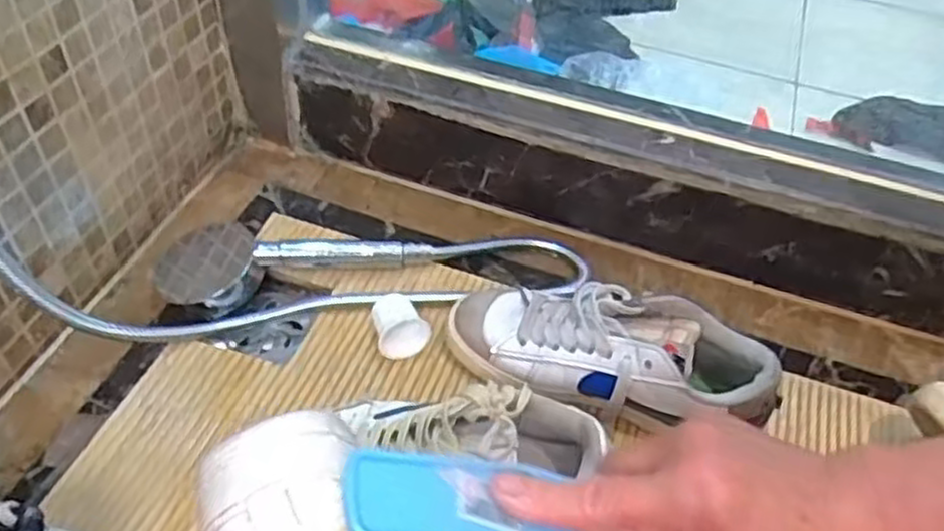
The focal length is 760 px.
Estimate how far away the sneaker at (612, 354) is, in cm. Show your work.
Edge pixels: (448, 317), (781, 377)
Actual size across the line of sight ≈ 28.3 cm
Size in the image = √((781 - 448)² + (377 - 317)²) = 338 px
Distance from the camera = focal length · actual size / size in the image = 760 · 28.3 / 338 = 63.6 cm
